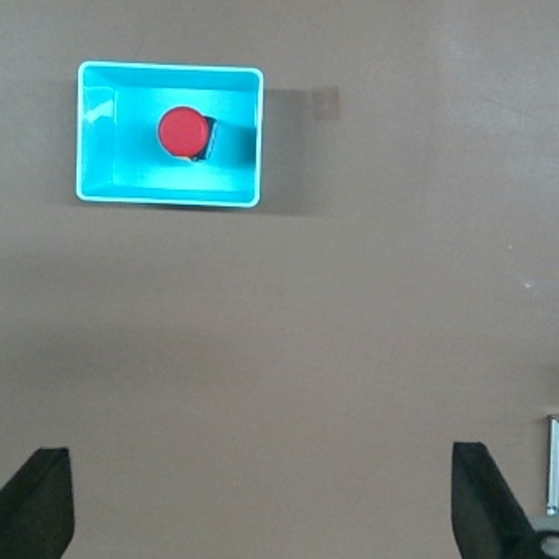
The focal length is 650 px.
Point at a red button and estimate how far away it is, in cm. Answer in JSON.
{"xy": [183, 133], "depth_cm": 49.1}
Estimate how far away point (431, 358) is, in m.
0.584
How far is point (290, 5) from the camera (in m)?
0.561
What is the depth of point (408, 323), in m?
0.582
